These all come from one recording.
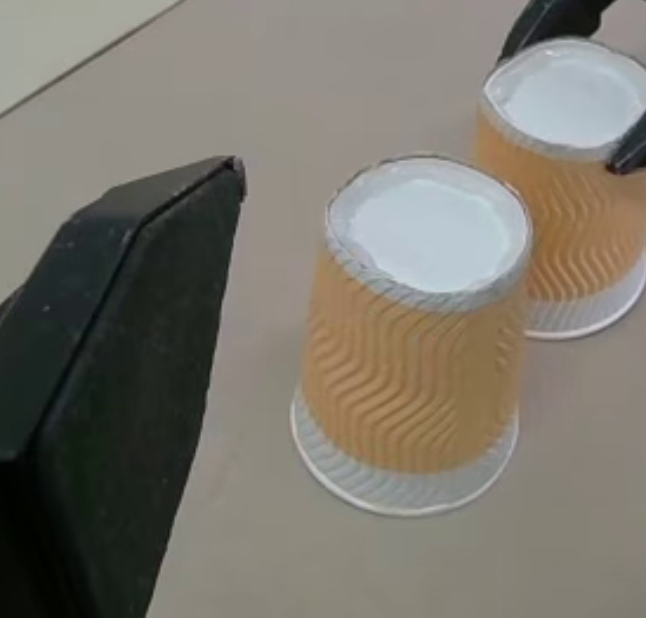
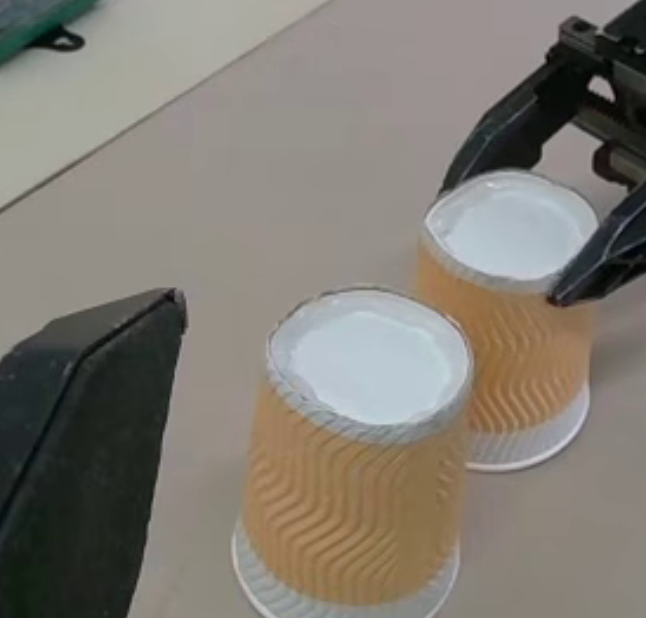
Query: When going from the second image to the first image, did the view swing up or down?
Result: Down
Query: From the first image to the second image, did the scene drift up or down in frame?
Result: Down
